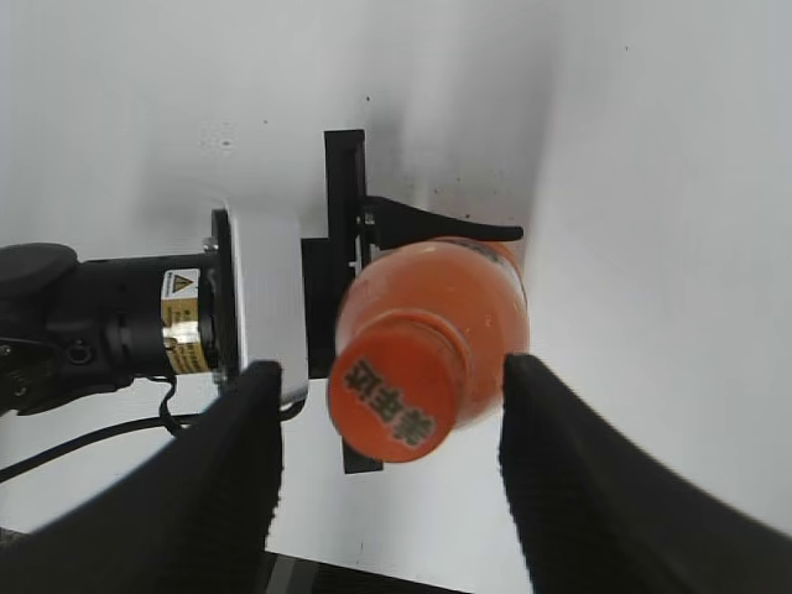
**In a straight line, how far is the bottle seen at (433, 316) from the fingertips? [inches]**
0.8 inches

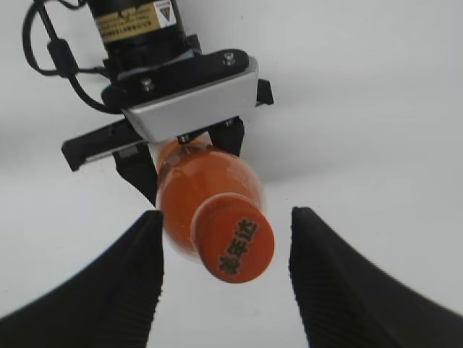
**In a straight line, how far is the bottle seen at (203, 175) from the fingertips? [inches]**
1.9 inches

